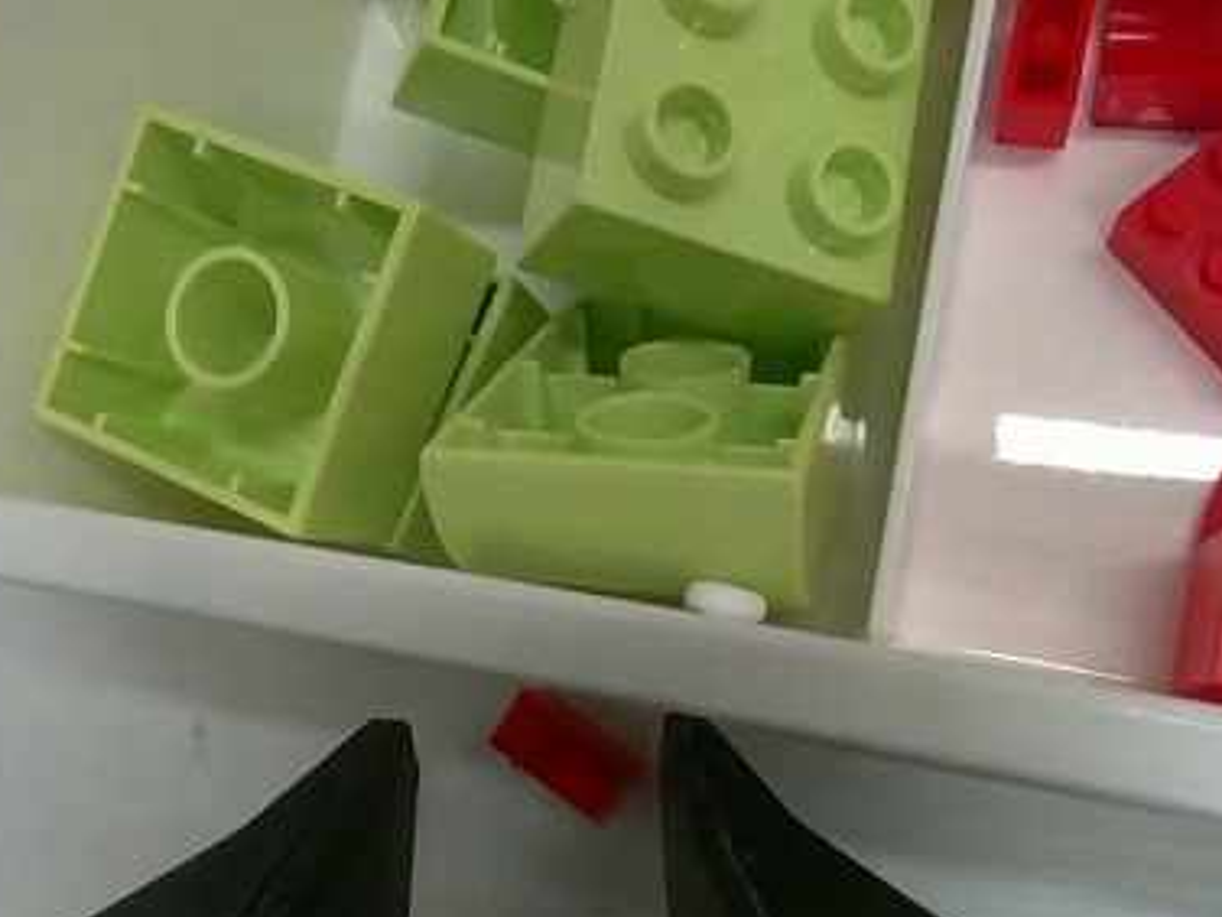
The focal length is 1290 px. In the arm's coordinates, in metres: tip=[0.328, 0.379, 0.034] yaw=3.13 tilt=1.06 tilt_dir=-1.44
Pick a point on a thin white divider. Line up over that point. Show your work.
Thin white divider: at (957, 115)
Spot straight below the gripper: (547, 745)
Offset right in the image ≈ 0.050 m
Offset up in the image ≈ 0.055 m
Image right, in the arm's axes = (cos(yaw), sin(yaw)) = (cos(3.13), sin(3.13)) = (-1.000, 0.012)
Image up, in the arm's axes = (-sin(yaw), cos(yaw)) = (-0.012, -1.000)
Move = offset right * image right + offset up * image up = 0.050 * (-1.000, 0.012) + 0.055 * (-0.012, -1.000) = (-0.051, -0.054) m
Goal = tip + move = (0.328, 0.379) + (-0.051, -0.054) = (0.277, 0.325) m
Distance to move = sqrt((-0.051)^2 + (-0.054)^2) = 0.074 m
Already lined up (within 0.02 m)? 0.074 >= 0.02, so no
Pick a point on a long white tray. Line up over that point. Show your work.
Long white tray: at (154, 577)
Spot straight below the gripper: (547, 745)
Offset right in the image ≈ -0.014 m
Offset up in the image ≈ 0.012 m
Image right, in the arm's axes = (cos(yaw), sin(yaw)) = (cos(3.13), sin(3.13)) = (-1.000, 0.012)
Image up, in the arm's axes = (-sin(yaw), cos(yaw)) = (-0.012, -1.000)
Move = offset right * image right + offset up * image up = -0.014 * (-1.000, 0.012) + 0.012 * (-0.012, -1.000) = (0.014, -0.012) m
Goal = tip + move = (0.328, 0.379) + (0.014, -0.012) = (0.342, 0.367) m
Distance to move = sqrt(0.014^2 + (-0.012)^2) = 0.018 m
Already lined up (within 0.02 m)? 0.018 < 0.02, so yes
